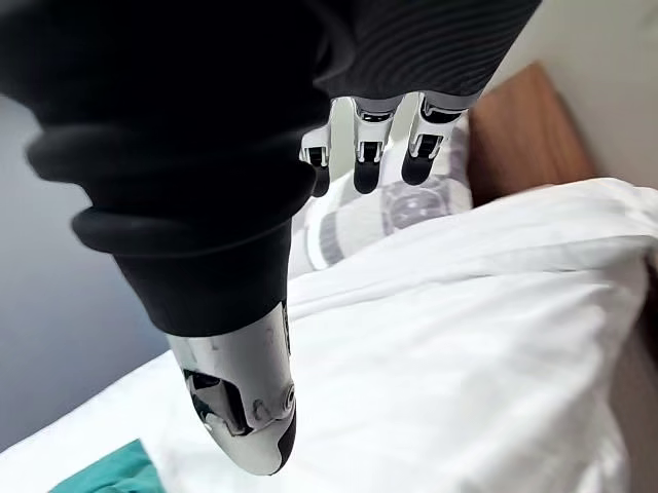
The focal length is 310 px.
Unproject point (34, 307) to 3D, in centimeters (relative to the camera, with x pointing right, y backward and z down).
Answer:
(-104.6, -112.9, 18.2)

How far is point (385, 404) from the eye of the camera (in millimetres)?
201

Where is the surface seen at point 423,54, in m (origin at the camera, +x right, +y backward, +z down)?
(0.024, -0.073, -0.048)

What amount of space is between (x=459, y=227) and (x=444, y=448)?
0.943 ft

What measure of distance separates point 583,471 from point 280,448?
0.584 ft

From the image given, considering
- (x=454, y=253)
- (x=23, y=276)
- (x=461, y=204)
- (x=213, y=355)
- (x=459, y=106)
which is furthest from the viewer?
(x=23, y=276)

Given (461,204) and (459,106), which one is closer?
(459,106)

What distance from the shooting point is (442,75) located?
8.4cm

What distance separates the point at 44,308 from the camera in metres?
1.144

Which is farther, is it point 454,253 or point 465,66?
point 454,253

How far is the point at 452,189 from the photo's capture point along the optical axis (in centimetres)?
63.6

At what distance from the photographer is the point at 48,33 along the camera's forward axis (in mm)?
35

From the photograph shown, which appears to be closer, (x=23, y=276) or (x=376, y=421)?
(x=376, y=421)

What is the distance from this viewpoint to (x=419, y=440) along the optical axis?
0.542 ft

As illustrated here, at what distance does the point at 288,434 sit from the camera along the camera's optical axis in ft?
0.277

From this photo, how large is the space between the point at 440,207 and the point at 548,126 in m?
0.273

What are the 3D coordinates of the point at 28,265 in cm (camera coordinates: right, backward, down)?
(-105.9, -111.9, 2.7)

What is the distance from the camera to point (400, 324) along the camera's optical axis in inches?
11.53

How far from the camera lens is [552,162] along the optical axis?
0.634m

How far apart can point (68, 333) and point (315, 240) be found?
1.086 m

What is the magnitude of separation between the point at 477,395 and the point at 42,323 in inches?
58.41

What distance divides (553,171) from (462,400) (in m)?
0.656

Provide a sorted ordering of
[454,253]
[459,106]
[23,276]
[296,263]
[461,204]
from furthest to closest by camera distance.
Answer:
1. [23,276]
2. [296,263]
3. [461,204]
4. [454,253]
5. [459,106]
